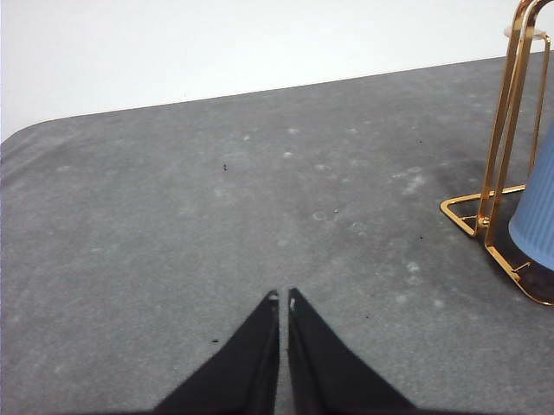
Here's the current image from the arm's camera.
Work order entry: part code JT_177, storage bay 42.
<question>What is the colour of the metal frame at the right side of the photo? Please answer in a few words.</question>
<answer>Gold or copper-toned</answer>
<question>distance between point <465, 381> and the spot at <538, 217>? In mm, please.</question>
<answer>In the real scene, point <465, 381> and the spot at <538, 217> are separated by 105 millimeters, point to point.</answer>
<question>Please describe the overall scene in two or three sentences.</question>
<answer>The photo shows a mostly bare, dark grey surface with some pale marks and small dark specks, set against a white background. At the right edge, a gold-toned wire frame stands beside a ribbed blue object that is only partly in view. Two dark gripper fingers extend upward from the bottom edge.</answer>
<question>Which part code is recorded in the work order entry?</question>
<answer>The part code recorded in the work order entry is JT_177.</answer>
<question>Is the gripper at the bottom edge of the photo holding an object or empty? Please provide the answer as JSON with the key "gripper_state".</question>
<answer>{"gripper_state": "empty"}</answer>
